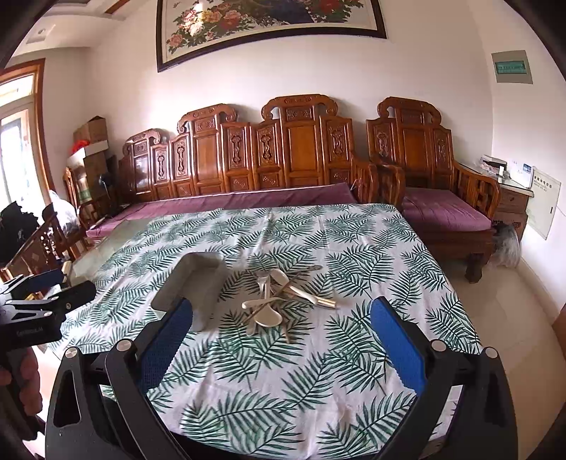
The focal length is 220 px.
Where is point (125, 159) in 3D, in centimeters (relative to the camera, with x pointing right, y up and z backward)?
(-149.6, 76.4, -159.7)

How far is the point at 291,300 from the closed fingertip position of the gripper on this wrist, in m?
0.325

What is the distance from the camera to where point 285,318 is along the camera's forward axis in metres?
0.401

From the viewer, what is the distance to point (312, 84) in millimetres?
1222

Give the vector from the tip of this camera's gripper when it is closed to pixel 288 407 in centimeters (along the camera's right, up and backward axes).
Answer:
(0.9, -20.7, -11.8)

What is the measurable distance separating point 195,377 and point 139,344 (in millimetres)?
306

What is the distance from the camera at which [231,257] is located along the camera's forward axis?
599 mm

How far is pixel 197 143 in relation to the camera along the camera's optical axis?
1.469 metres

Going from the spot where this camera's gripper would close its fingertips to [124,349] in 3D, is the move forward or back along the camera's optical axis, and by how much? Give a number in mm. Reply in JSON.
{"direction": "back", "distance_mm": 67}

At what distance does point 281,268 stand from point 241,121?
51.65 inches

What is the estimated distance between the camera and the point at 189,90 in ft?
4.317

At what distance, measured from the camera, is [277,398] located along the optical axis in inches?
10.25

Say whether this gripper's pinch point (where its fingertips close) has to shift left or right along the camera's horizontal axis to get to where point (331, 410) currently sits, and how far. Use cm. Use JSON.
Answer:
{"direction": "right", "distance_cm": 7.1}

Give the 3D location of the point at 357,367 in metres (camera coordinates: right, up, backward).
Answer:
(0.122, -0.206, -0.291)

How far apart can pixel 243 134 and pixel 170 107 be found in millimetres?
742

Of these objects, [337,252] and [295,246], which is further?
[295,246]

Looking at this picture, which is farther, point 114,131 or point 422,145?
point 114,131

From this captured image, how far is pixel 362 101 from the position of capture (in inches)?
48.01

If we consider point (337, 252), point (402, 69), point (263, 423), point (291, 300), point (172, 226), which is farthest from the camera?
point (402, 69)

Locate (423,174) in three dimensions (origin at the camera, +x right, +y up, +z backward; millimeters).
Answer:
(1004, 453, -1258)

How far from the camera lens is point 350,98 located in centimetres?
122.9

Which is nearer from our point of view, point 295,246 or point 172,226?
point 295,246

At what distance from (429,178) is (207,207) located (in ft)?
5.031

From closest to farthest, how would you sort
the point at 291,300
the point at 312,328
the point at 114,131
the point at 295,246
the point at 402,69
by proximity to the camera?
the point at 312,328 → the point at 291,300 → the point at 295,246 → the point at 402,69 → the point at 114,131

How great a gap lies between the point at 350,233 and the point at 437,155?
1.213 metres

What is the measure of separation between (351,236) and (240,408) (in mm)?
536

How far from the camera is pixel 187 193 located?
1.599 meters
